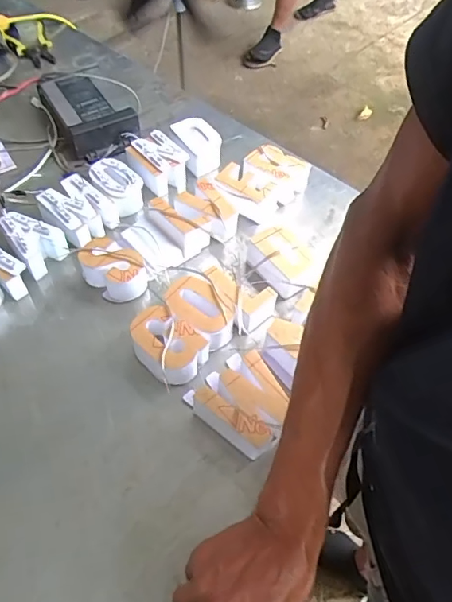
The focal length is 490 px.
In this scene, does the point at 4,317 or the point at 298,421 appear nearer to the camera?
the point at 298,421

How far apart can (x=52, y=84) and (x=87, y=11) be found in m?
1.686

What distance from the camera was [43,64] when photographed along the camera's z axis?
2.995 feet

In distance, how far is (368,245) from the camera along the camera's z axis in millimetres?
365

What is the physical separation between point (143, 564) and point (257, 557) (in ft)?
0.497

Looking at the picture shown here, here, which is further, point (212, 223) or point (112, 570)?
point (212, 223)

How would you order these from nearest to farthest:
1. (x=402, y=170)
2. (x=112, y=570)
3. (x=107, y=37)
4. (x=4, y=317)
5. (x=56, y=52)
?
(x=402, y=170)
(x=112, y=570)
(x=4, y=317)
(x=56, y=52)
(x=107, y=37)

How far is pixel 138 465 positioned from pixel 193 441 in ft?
0.201

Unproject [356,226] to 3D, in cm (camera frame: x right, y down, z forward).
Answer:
(9.9, -5.7, 37.4)

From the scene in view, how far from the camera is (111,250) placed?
24.64 inches

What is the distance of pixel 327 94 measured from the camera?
7.470 ft

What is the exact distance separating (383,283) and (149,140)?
0.485 meters

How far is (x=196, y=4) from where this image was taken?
209.6 centimetres

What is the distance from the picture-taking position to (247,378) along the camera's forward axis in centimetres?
53.2

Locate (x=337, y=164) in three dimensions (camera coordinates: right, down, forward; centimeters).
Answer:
(44.3, -54.4, 193.9)

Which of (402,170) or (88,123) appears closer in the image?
(402,170)

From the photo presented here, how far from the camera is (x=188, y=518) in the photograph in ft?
1.630

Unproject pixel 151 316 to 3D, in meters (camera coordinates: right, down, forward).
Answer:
(-0.086, 0.017, 0.570)

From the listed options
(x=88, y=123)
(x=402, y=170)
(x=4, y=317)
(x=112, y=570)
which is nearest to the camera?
(x=402, y=170)

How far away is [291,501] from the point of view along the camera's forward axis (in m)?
0.390

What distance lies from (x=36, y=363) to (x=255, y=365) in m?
0.256

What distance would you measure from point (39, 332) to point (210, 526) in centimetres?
30.0

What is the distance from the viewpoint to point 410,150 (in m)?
0.321
